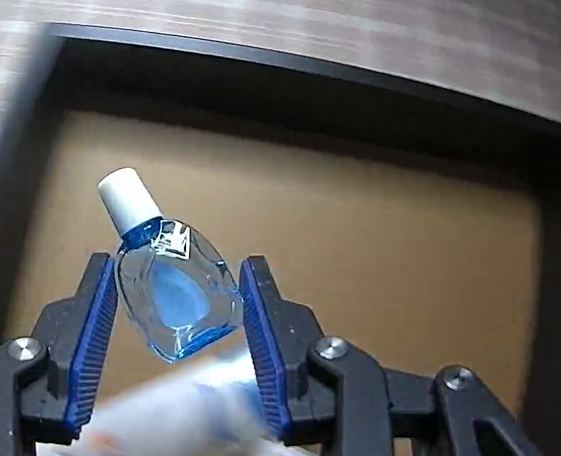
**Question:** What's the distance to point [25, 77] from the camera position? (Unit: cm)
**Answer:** 17 centimeters

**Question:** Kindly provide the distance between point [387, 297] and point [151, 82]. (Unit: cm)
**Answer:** 16 centimeters

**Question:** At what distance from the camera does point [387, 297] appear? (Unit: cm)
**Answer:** 22 centimeters

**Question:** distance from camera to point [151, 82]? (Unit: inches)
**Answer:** 8 inches

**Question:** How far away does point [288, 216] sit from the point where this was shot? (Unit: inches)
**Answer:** 9 inches

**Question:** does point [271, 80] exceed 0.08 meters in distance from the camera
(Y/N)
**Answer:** Y

